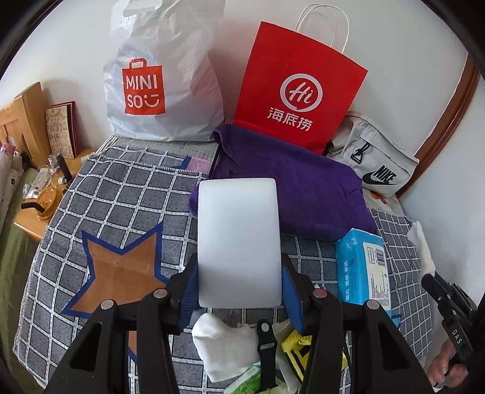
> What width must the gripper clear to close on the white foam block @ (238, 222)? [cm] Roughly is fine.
5
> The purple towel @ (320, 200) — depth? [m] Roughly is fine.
0.35
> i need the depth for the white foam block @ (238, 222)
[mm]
106
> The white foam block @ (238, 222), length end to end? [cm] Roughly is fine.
8
